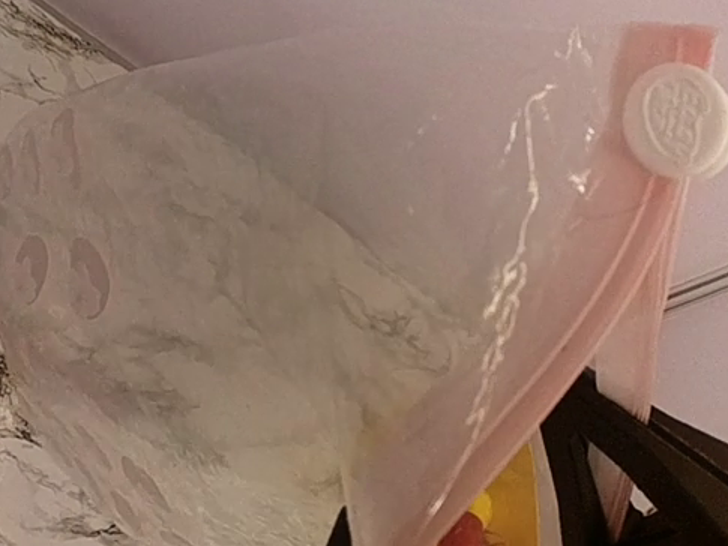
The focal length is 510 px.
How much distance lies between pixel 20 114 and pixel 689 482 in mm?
471

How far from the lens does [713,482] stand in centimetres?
10.2

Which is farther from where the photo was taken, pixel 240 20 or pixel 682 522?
pixel 240 20

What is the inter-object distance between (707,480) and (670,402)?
74.3 cm

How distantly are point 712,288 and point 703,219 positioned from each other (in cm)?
17.1

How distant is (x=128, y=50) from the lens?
44.7 cm

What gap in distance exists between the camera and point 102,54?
1.389 feet

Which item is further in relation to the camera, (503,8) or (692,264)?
(692,264)

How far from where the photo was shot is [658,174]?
73 millimetres

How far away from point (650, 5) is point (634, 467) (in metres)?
0.47

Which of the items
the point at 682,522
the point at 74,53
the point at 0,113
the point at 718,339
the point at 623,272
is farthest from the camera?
the point at 718,339

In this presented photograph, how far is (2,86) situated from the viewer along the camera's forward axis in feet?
1.08

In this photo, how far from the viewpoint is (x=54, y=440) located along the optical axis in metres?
0.28

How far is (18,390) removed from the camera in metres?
0.28

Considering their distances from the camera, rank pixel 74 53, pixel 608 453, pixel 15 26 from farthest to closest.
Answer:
pixel 74 53
pixel 15 26
pixel 608 453

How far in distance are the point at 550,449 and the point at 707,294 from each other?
79.7 cm

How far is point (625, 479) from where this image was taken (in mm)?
124

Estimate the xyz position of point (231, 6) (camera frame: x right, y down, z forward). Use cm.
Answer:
(-12.5, -25.2, 42.4)

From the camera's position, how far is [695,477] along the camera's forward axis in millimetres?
102

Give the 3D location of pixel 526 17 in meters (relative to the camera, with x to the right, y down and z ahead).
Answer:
(0.154, -0.242, 0.422)

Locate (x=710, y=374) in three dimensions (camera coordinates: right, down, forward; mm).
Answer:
(557, 165, 674)

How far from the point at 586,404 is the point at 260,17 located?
445mm

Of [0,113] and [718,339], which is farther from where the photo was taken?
[718,339]
